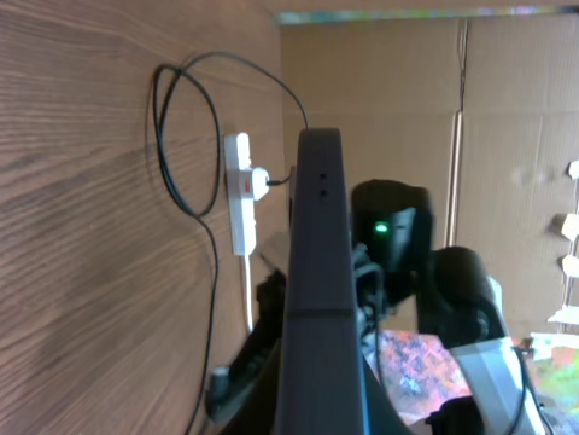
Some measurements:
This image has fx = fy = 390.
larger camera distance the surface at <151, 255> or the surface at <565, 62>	The surface at <565, 62>.
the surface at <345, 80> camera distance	96.4 centimeters.
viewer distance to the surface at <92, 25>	35.5 centimeters.
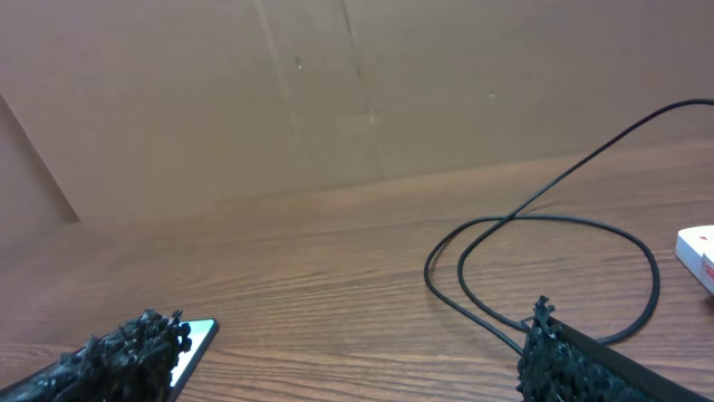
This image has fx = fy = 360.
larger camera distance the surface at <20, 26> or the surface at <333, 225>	The surface at <20, 26>.
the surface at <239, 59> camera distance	62.6 centimeters.
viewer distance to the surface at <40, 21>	69.4 centimeters.
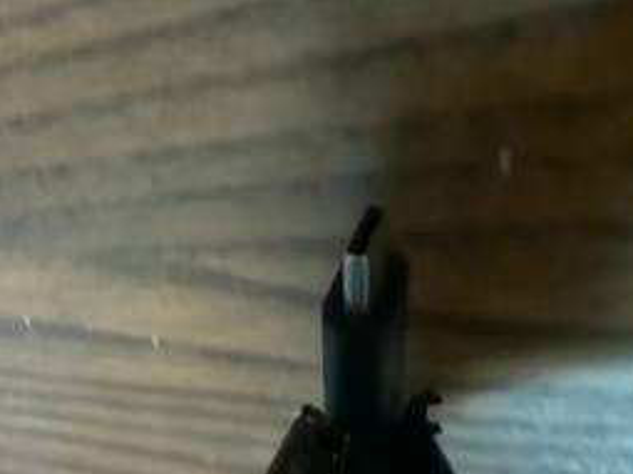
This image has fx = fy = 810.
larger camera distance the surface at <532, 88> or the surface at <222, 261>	The surface at <222, 261>.
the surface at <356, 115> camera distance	9.0 centimeters.
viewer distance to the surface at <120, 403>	13.4 centimeters.
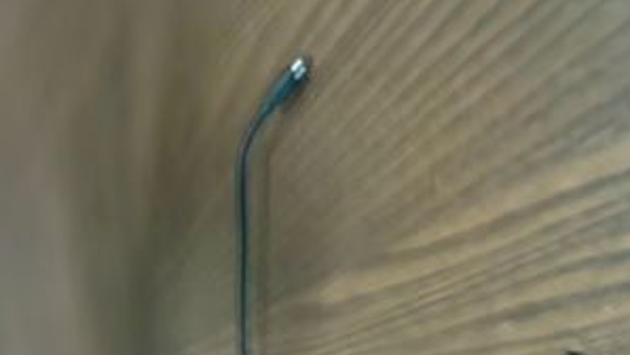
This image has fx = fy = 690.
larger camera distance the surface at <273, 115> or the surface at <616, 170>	The surface at <273, 115>.
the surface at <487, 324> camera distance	23.7 centimeters.
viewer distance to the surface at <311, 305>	32.3 centimeters.
